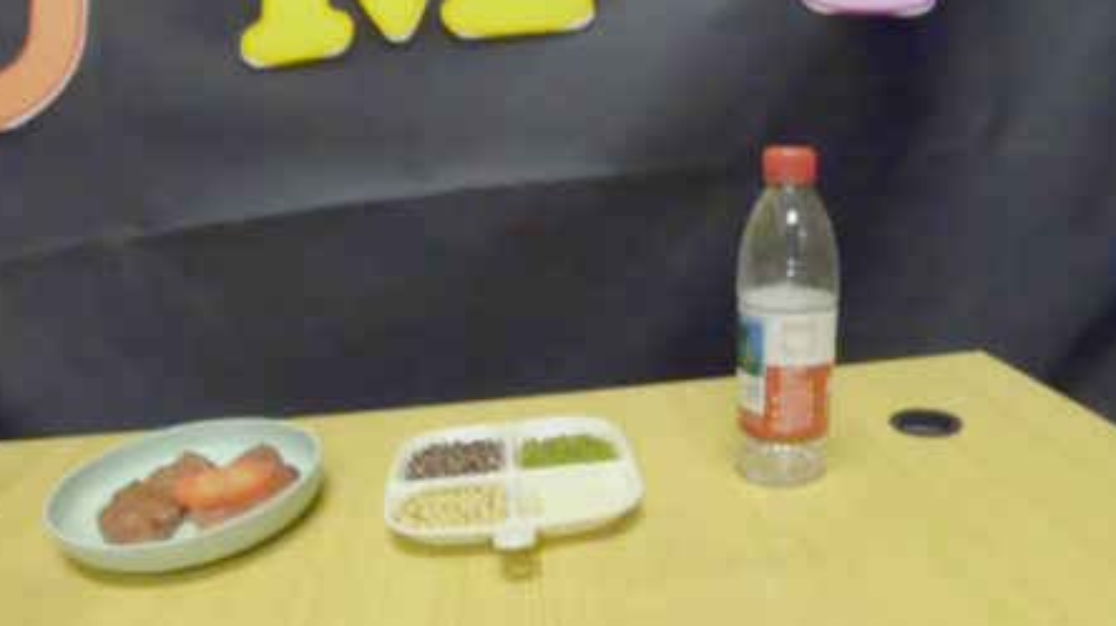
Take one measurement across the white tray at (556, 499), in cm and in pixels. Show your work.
Real size ≈ 16.5 cm
Opposite edges: (388, 483), (639, 483)
Apparent size = 639 - 388 = 251 px
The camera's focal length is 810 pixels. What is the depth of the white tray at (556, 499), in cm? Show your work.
Distance from the camera = focal length · real size / apparent size = 810 · 16.5 / 251 = 53.2 cm
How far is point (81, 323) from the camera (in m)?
0.71
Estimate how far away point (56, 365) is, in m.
0.72
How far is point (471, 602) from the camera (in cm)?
41.1
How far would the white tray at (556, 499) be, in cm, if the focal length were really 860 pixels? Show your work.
Distance from the camera = focal length · real size / apparent size = 860 · 16.5 / 251 = 56.5 cm
